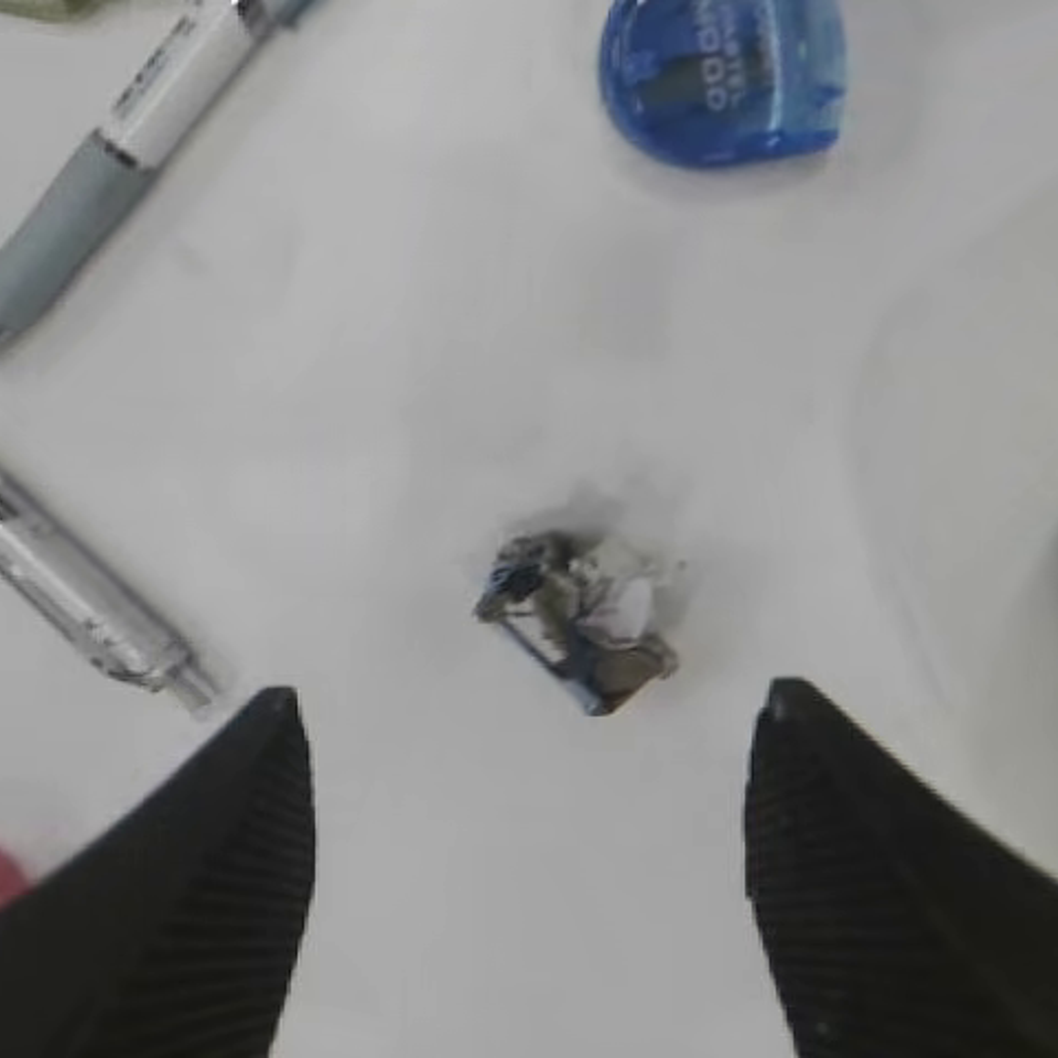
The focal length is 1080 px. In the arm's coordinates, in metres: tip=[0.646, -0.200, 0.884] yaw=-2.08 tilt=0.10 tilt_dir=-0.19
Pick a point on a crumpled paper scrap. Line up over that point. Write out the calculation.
Crumpled paper scrap: pixel (580, 611)
Going straight down, the gripper lands at: (530, 461)
Error right in the picture ≈ 0.010 m
Error up in the picture ≈ -0.022 m
Picture right, in the arm's axes = (cos(yaw), sin(yaw)) = (cos(-2.08), sin(-2.08)) = (-0.487, -0.873)
Picture up, in the arm's axes = (-sin(yaw), cos(yaw)) = (0.873, -0.487)
Move = error right · picture right + error up · picture up = 0.010 · (-0.487, -0.873) + (-0.022) · (0.873, -0.487) = (-0.024, 0.002) m
New position = tip + move = (0.646, -0.200) + (-0.024, 0.002) = (0.622, -0.198) m
Distance to move = √((-0.024)² + 0.002²) = 0.024 m
Already lined up (within 0.02 m)? 0.024 ≥ 0.02, so no
